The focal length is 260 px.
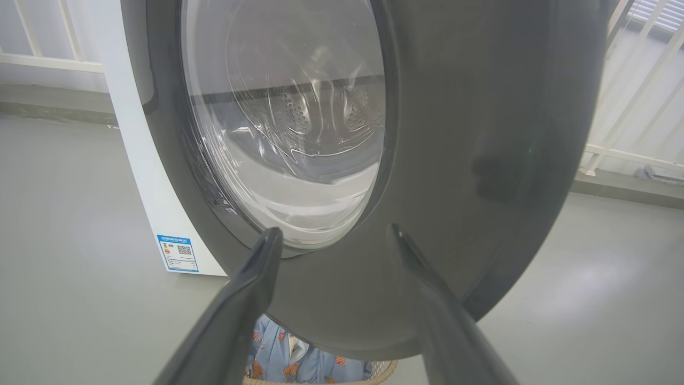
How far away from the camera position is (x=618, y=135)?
3.848 feet

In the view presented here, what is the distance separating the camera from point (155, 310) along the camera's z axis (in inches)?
20.58

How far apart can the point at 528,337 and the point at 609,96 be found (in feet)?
3.72

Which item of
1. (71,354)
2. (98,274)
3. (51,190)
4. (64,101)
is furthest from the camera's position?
(64,101)

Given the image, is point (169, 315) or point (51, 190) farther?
point (51, 190)

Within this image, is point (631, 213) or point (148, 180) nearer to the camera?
point (148, 180)

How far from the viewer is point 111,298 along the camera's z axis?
527 millimetres

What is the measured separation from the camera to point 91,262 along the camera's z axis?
58.4cm

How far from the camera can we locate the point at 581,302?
70.7cm

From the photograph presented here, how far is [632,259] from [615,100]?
2.213ft

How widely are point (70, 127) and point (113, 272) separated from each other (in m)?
0.92

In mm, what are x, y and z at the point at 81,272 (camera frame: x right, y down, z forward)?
(-576, 195, 559)

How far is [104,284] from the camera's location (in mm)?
548

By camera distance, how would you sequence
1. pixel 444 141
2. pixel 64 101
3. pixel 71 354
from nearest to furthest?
1. pixel 444 141
2. pixel 71 354
3. pixel 64 101

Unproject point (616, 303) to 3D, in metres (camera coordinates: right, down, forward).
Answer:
(0.795, 0.342, 0.716)

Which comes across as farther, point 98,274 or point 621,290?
point 621,290

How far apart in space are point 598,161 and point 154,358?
6.000 ft

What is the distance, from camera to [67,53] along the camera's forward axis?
0.97 metres

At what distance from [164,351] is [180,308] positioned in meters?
0.09

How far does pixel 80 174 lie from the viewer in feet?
2.75

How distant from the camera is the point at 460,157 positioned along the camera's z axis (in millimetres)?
126

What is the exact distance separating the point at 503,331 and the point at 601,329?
11.56 inches

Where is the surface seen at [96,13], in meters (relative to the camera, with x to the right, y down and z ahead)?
(-0.306, -0.215, 0.310)
